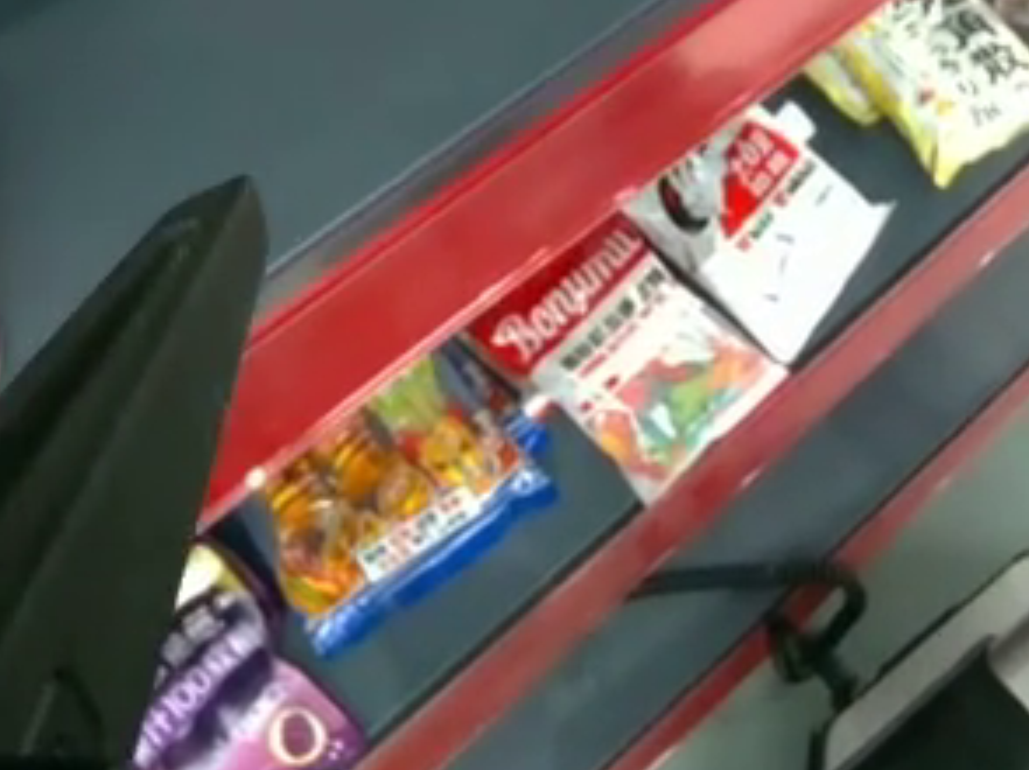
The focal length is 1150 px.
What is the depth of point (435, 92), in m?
0.343
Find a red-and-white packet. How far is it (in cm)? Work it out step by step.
Location: (603, 330)
Opposite edges: (569, 412), (688, 288)
Apparent size = sqrt((688 - 569)^2 + (412 - 288)^2) = 172 px
Real size: about 11.0 cm
Distance = focal length * real size / apparent size = 1150 * 11.0 / 172 = 73.5 cm
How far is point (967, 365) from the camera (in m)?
1.203
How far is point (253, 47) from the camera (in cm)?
35.8
